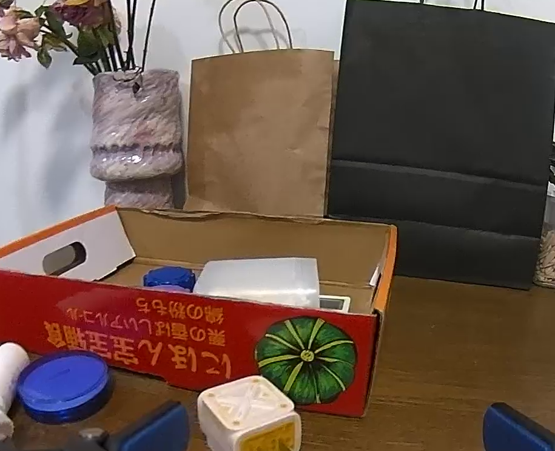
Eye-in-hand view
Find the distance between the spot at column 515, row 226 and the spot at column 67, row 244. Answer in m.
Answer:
Roughly 0.491 metres in a straight line.
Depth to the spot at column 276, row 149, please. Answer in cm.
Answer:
Maybe 57.0 centimetres.
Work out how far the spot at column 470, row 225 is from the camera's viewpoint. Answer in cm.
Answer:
Roughly 48.2 centimetres.
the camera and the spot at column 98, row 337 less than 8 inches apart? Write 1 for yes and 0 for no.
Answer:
0
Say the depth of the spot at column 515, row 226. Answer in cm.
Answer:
About 46.6 centimetres.
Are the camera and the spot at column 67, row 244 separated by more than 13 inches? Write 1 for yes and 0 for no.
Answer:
1
